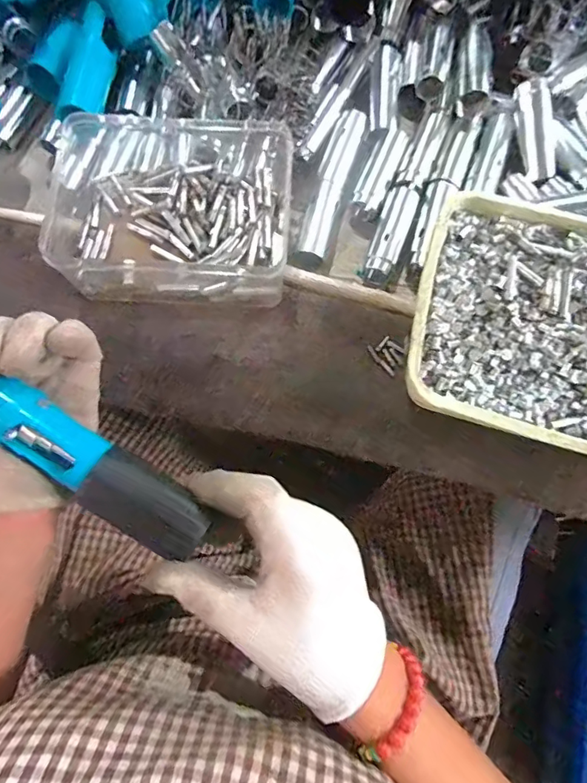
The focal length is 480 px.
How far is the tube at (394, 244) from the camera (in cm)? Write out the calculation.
Edge pixels: (411, 188), (374, 287)
Actual span ≈ 7.8 cm
Span in the image = √((411 - 374)² + (287 - 188)²) = 106 px
Distance = focal length × actual span / span in the image = 480 × 7.8 / 106 = 35.3 cm
